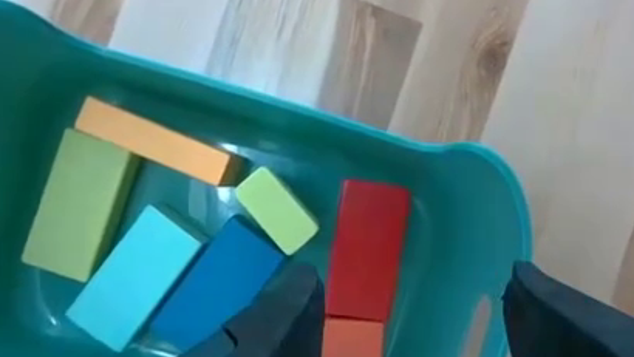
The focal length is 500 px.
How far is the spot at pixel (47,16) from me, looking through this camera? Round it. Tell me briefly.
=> Estimated at 24 centimetres.
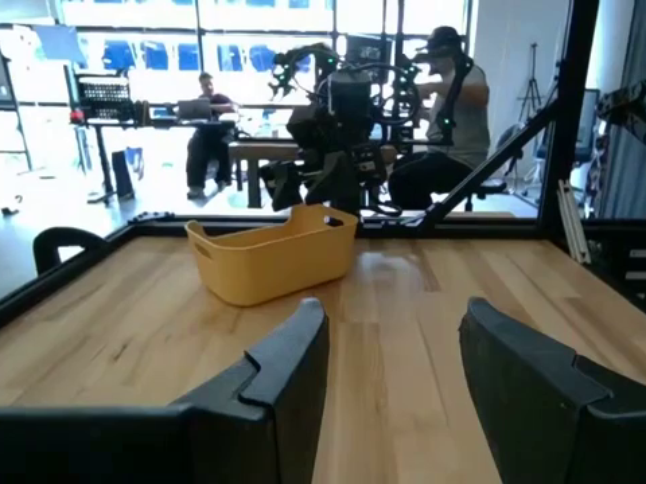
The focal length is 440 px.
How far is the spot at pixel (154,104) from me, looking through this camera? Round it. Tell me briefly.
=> Estimated at 348 centimetres.
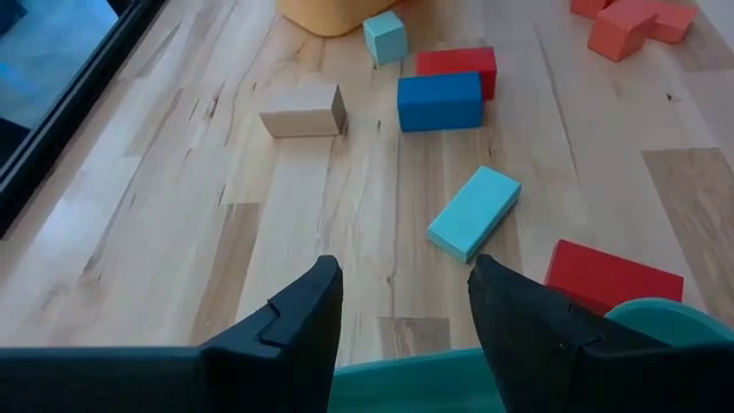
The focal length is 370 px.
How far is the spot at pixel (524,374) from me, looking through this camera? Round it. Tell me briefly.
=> Estimated at 7 centimetres.
